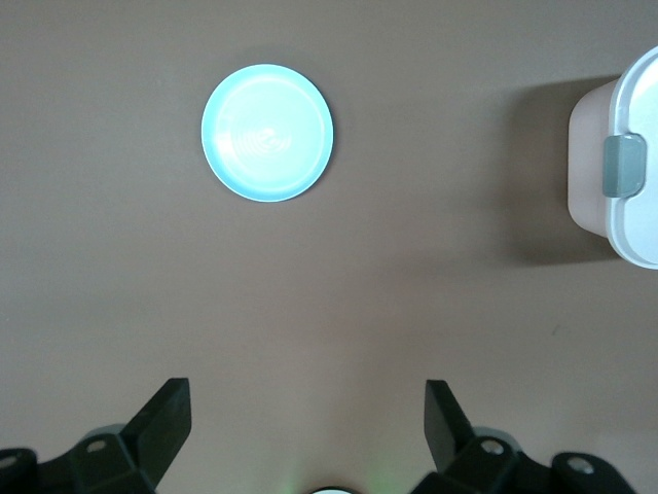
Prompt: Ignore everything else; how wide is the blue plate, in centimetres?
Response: roughly 18.4cm

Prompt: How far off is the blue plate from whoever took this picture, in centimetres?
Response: roughly 56.2cm

